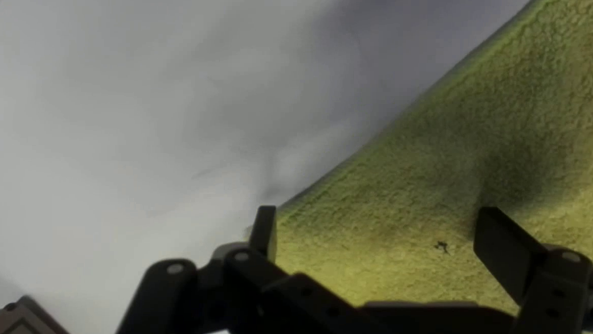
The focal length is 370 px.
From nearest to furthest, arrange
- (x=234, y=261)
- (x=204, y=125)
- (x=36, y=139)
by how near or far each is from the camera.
(x=234, y=261) < (x=204, y=125) < (x=36, y=139)

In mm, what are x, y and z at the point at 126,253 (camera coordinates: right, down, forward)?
(-95, 48, 212)

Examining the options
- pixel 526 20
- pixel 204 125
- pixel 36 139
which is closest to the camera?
pixel 526 20

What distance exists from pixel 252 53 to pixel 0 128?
14.3 centimetres

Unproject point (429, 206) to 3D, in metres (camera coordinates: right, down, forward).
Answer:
(0.059, 0.018, 0.165)

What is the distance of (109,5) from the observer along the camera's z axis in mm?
162

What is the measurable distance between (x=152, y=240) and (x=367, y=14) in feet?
0.52

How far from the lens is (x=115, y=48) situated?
169 millimetres

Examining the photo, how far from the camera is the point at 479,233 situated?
15.5 cm

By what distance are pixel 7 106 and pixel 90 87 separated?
50mm

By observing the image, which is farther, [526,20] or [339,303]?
[526,20]

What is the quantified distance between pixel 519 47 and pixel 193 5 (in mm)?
128

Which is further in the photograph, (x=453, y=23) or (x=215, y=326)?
(x=453, y=23)

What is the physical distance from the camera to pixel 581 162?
0.15m

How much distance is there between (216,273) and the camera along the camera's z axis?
4.51 inches

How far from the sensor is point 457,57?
0.14 metres

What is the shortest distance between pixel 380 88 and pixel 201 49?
0.08 meters

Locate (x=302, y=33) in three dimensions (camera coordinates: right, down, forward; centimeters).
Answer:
(0.3, -5.4, 15.1)

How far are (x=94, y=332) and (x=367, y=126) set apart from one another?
219 millimetres

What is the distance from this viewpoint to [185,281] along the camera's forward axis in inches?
4.04

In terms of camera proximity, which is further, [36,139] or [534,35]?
[36,139]

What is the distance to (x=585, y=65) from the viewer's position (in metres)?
0.13

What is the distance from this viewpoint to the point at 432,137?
0.506 ft
